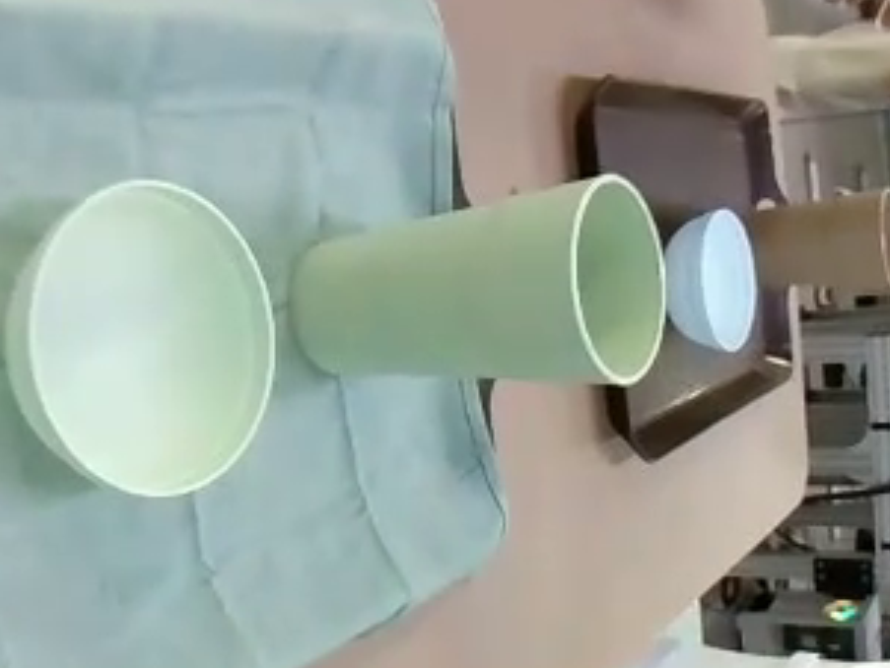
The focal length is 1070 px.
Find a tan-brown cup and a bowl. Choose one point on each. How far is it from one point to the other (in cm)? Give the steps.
Tan-brown cup: at (826, 240), depth ~ 88.8 cm
Bowl: at (140, 326), depth ~ 41.3 cm
Gap across the image ~ 42.9 cm
Depth gap = 88.8 - 41.3 = 47.5 cm
Total distance = sqrt(gap across the image**2 + depth gap**2) = sqrt(42.9**2 + 47.5**2) = 64.0 cm
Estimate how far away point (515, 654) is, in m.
0.688
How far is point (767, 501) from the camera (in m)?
1.109
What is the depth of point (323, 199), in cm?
50.7
